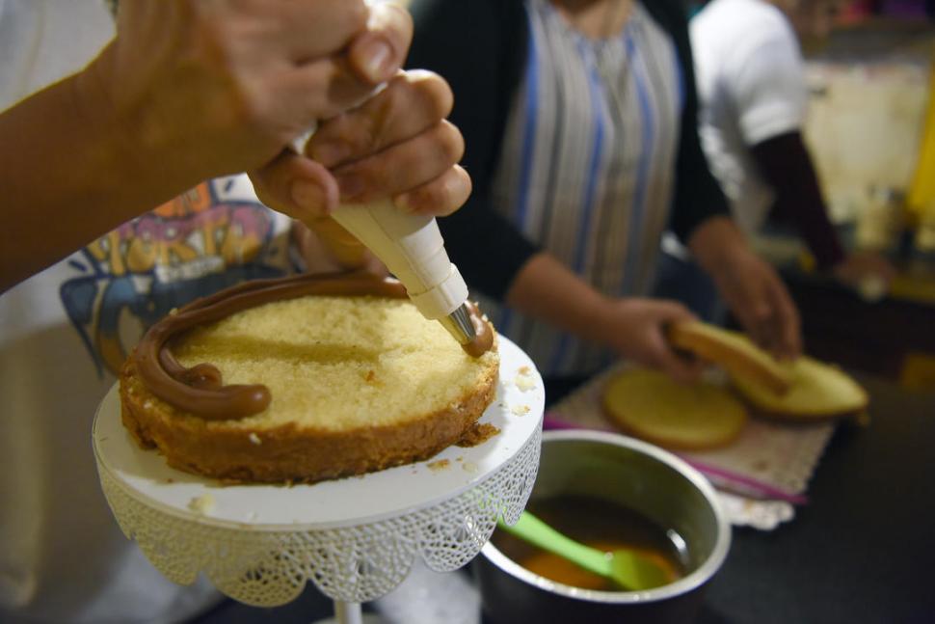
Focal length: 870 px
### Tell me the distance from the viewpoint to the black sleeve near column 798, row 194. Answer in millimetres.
approximately 1293 millimetres

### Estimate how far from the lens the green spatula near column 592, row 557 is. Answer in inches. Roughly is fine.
approximately 23 inches

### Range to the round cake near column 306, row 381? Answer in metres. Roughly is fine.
approximately 0.47 metres

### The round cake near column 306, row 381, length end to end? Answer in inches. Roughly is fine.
approximately 8 inches

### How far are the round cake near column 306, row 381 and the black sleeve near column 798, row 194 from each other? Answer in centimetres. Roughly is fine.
approximately 103 centimetres

